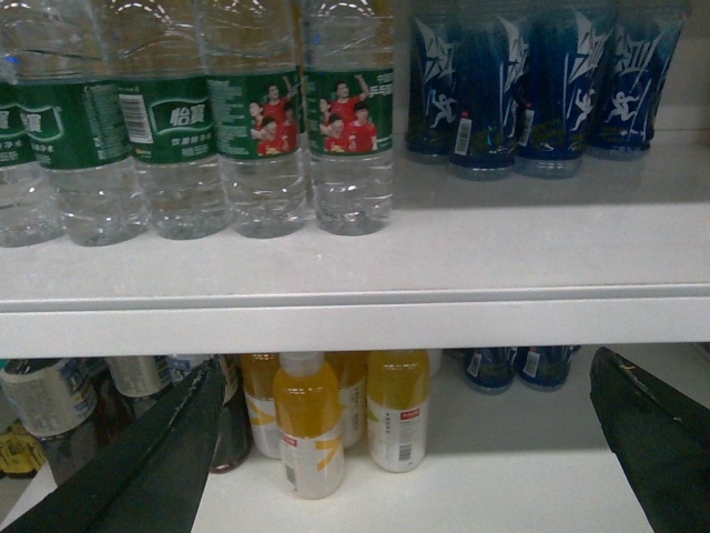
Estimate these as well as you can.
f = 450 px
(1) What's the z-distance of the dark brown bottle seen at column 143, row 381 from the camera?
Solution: 461 mm.
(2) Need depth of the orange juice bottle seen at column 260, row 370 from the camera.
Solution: 450 mm.
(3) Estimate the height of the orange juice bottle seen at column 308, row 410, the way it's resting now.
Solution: 180 mm.
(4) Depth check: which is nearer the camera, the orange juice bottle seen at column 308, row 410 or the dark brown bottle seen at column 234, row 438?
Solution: The orange juice bottle.
